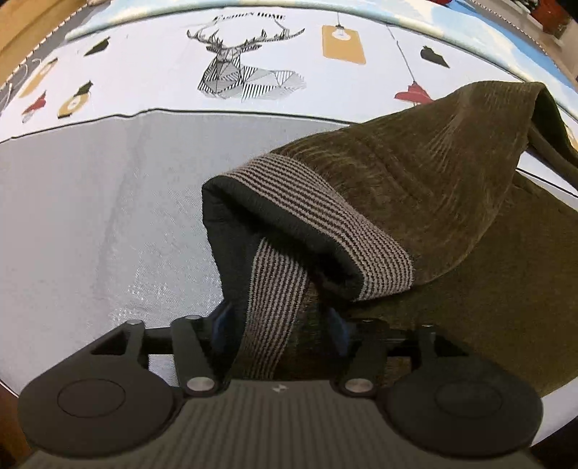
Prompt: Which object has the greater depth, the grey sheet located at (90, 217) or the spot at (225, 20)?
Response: I think the spot at (225, 20).

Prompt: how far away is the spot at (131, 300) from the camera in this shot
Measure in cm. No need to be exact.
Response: About 18 cm.

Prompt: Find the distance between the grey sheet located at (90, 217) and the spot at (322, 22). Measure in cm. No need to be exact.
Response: My estimate is 44 cm.

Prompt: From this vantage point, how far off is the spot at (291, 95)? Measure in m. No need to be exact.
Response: The depth is 0.26 m.

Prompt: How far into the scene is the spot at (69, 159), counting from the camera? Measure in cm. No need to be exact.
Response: 23 cm, roughly.

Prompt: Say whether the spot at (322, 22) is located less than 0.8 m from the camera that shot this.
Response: yes

